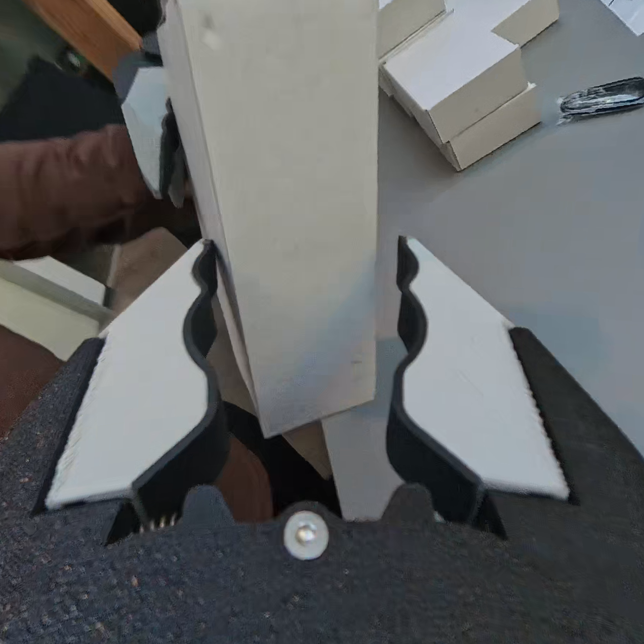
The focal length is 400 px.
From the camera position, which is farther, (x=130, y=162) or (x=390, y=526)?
(x=130, y=162)

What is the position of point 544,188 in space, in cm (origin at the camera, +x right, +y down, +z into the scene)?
(23.1, -14.4, 40.9)

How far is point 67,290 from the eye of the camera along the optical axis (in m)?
2.256

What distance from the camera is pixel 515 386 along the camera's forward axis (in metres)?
0.082

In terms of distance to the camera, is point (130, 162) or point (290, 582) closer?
point (290, 582)

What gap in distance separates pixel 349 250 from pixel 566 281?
313 millimetres

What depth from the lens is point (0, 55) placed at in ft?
8.966

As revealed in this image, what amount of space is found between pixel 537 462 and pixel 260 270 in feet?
0.290

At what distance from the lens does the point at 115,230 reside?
0.362m

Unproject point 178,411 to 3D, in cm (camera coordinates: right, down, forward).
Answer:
(-2.6, 1.5, 7.4)

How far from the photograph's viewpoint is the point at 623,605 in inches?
2.14

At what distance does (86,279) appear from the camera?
8.051 ft

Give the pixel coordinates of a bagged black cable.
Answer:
(605,101)

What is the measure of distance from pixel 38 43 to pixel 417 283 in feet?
14.414

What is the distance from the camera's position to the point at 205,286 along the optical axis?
0.350ft

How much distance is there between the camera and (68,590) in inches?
1.94

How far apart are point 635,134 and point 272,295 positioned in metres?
0.442

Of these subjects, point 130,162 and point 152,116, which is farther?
point 130,162
